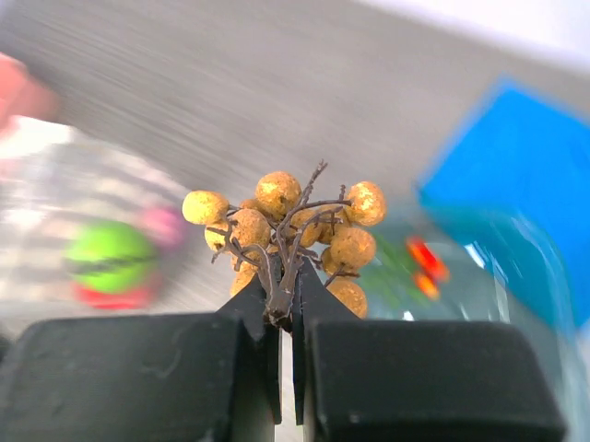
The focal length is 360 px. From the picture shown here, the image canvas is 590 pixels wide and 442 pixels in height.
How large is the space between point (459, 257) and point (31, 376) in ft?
1.55

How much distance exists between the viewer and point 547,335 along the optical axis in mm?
412

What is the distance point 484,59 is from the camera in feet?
1.63

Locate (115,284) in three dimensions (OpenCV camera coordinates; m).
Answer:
(-0.208, 0.074, 0.413)

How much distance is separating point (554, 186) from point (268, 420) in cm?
47.3

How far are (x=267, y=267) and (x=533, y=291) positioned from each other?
401mm

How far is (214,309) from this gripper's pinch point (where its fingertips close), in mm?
370

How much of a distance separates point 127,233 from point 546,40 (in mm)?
572

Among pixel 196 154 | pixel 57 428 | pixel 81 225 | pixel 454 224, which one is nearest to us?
pixel 57 428

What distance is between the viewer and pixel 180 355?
0.03m

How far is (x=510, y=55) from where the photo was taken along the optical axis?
491 millimetres

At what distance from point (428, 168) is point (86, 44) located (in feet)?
2.01

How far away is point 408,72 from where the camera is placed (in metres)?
0.51

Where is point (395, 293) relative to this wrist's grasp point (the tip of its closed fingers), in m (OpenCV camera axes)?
(0.125, 0.072, 0.297)

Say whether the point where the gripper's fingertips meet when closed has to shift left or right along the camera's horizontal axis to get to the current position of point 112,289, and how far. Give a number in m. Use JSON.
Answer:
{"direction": "left", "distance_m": 0.210}

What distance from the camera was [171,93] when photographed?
57.3 cm

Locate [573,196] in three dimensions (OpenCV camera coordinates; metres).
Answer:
(0.324, -0.028, 0.416)

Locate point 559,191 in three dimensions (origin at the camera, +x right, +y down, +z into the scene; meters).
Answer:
(0.309, -0.035, 0.420)

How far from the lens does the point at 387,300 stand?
0.45 metres

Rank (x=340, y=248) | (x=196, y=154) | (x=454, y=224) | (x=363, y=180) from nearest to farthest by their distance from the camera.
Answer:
(x=340, y=248) < (x=454, y=224) < (x=363, y=180) < (x=196, y=154)

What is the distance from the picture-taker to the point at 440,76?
0.50m

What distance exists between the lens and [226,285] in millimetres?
492

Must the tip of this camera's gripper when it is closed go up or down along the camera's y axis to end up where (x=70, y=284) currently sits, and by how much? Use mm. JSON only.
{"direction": "down", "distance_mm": 56}

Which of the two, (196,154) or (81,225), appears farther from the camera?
(196,154)

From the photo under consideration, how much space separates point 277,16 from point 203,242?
0.38m

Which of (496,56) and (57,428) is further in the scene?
(496,56)

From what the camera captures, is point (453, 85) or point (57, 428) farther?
point (453, 85)
